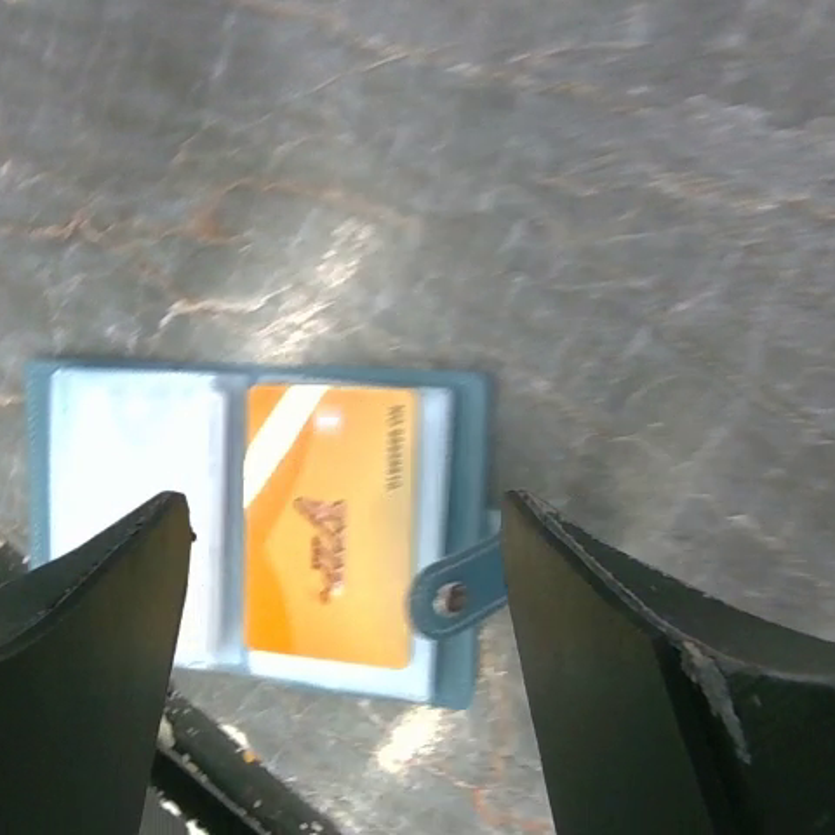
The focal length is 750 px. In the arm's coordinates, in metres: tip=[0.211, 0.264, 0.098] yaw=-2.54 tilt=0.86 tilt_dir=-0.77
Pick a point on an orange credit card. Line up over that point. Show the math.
Orange credit card: pixel (331, 434)
Where the gripper would land: (407, 467)
Error right in the image ≈ -0.023 m
Error up in the image ≈ 0.010 m
Image right, in the arm's axes = (cos(yaw), sin(yaw)) = (cos(-2.54), sin(-2.54)) = (-0.824, -0.566)
Image up, in the arm's axes = (-sin(yaw), cos(yaw)) = (0.566, -0.824)
Move = error right × image right + error up × image up = -0.023 × (-0.824, -0.566) + 0.010 × (0.566, -0.824) = (0.025, 0.005) m
New position = tip + move = (0.211, 0.264) + (0.025, 0.005) = (0.236, 0.269) m
Distance to move = √(0.025² + 0.005²) = 0.025 m
Already lined up (within 0.02 m)? 0.025 ≥ 0.02, so no
